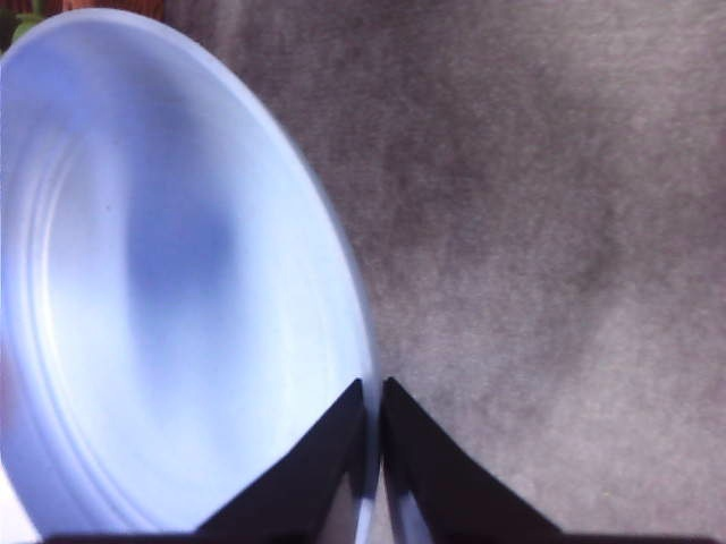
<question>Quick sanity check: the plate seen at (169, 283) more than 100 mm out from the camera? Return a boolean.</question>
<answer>True</answer>
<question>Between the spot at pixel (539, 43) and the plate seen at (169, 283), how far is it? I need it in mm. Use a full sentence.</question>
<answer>The actual distance between the plate seen at (169, 283) and the spot at pixel (539, 43) is close to 154 mm.</answer>
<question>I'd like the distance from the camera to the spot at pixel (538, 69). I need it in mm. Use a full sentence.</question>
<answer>The distance between the lens and the spot at pixel (538, 69) is 178 mm.</answer>
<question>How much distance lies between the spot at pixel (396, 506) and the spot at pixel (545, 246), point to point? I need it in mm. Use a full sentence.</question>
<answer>Measured in 3D, the distance from the spot at pixel (396, 506) to the spot at pixel (545, 246) is 115 mm.</answer>
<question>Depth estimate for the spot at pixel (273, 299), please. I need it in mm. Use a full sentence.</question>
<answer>Measured from the camera, the spot at pixel (273, 299) is 156 mm away.</answer>
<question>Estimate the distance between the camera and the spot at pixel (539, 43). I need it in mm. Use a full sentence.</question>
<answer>The scene depth at the spot at pixel (539, 43) is 178 mm.</answer>
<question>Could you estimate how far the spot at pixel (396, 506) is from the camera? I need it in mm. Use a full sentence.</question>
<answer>Relative to the camera, the spot at pixel (396, 506) sits at a depth of 93 mm.</answer>
